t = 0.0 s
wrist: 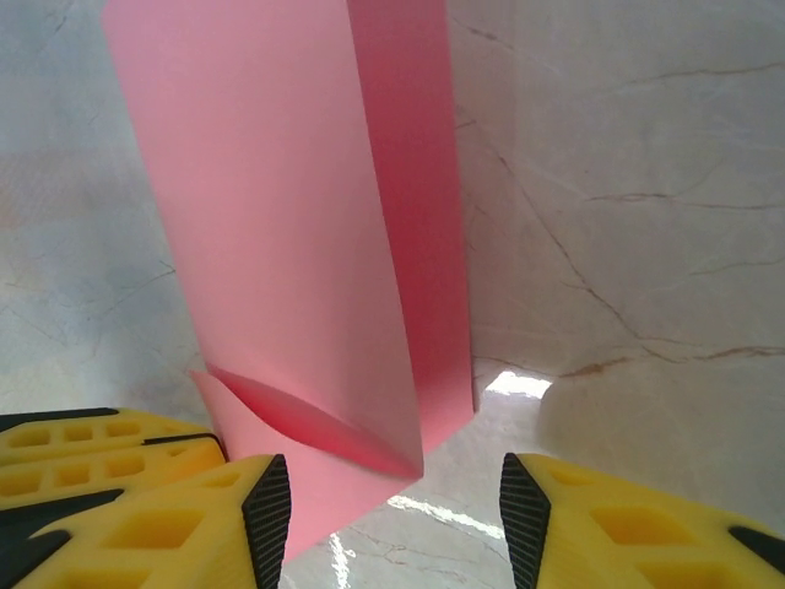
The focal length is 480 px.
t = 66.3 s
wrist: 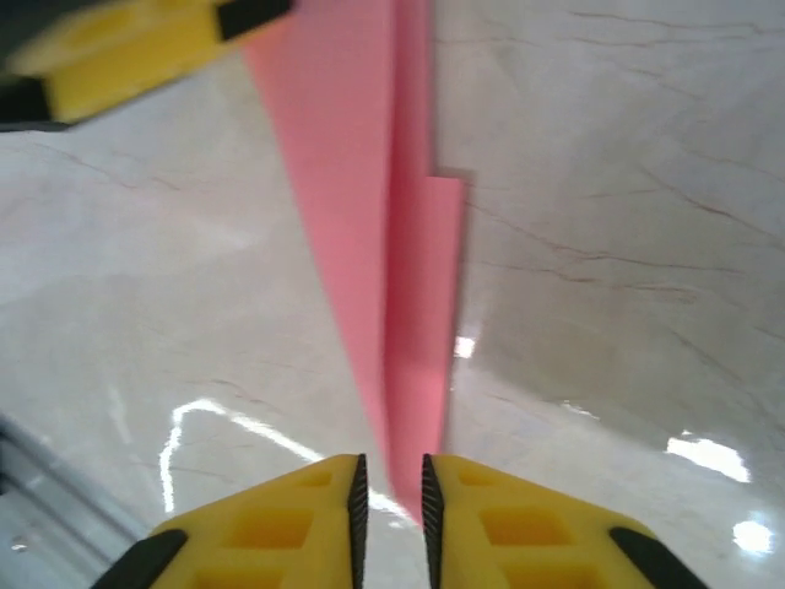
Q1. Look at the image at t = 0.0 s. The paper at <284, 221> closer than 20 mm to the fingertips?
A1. no

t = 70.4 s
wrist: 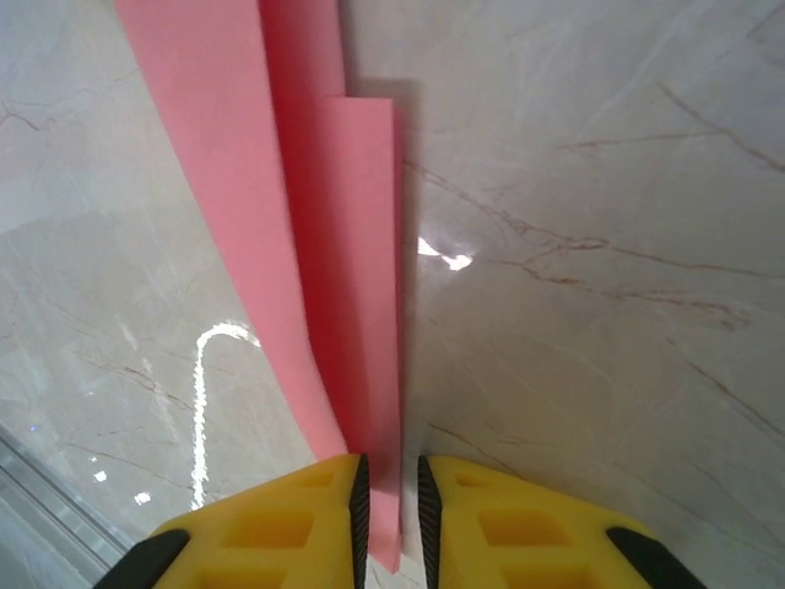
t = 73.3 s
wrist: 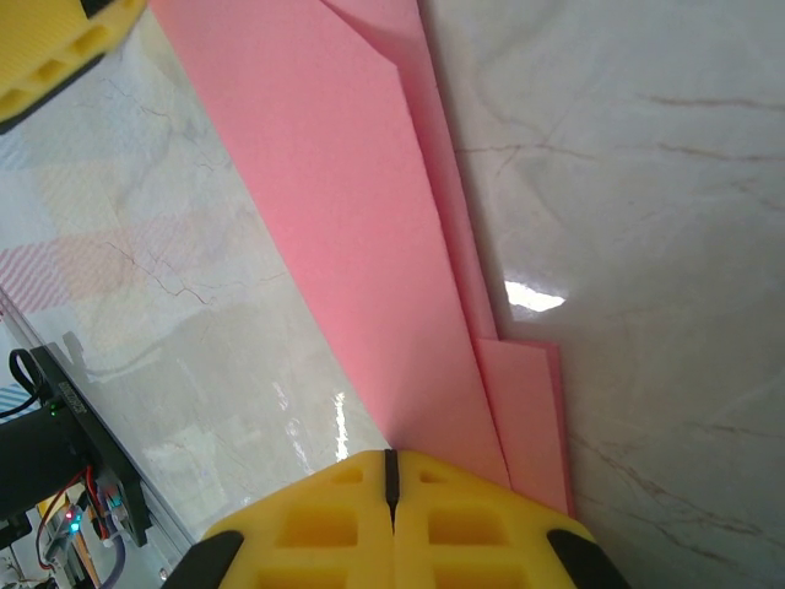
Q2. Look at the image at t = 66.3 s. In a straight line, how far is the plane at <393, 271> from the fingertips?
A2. 52 mm

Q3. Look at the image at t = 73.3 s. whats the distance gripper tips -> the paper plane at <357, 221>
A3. 50 mm

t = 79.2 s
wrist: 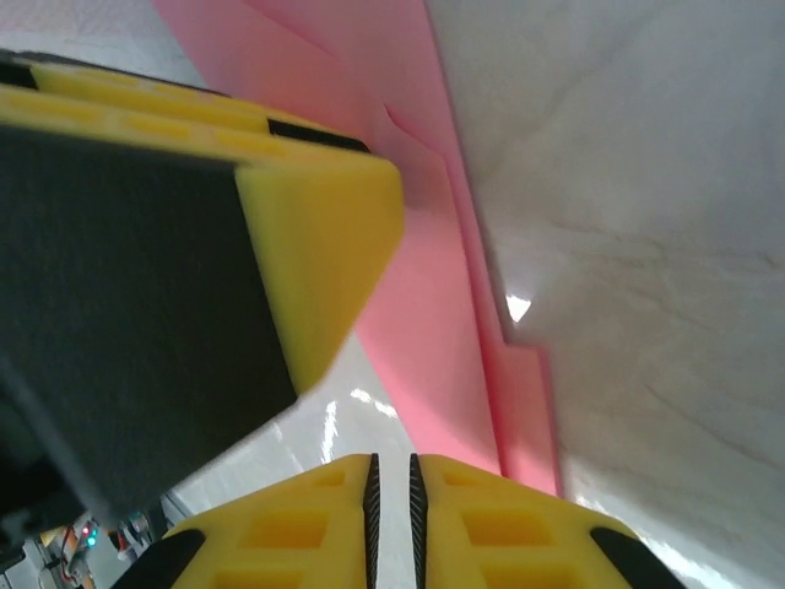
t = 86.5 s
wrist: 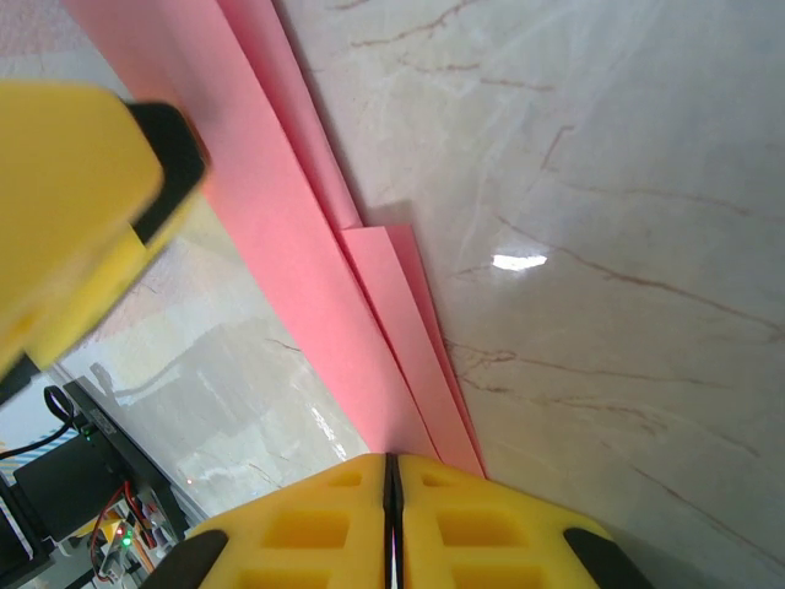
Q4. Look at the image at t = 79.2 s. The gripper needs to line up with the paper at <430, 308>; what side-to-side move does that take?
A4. 8 mm to the right

